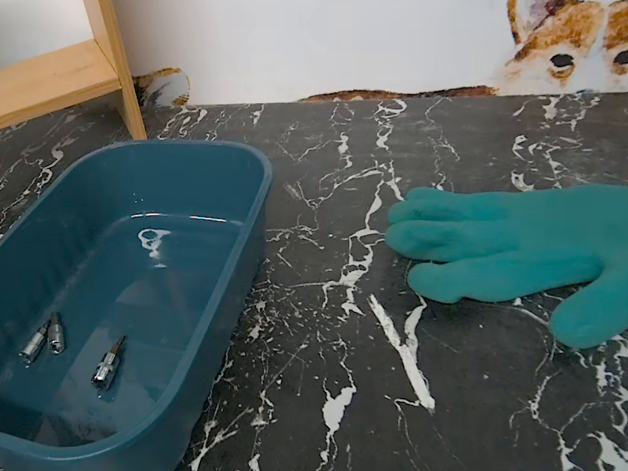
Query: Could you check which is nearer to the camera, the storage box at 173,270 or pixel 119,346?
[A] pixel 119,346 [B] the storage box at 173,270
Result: A
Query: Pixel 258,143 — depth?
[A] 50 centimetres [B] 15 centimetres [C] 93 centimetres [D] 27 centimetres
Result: A
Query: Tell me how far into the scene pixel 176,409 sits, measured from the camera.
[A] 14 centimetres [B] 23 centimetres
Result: B
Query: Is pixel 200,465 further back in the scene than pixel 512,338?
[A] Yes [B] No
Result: B
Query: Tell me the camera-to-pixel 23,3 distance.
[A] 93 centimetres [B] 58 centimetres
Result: B
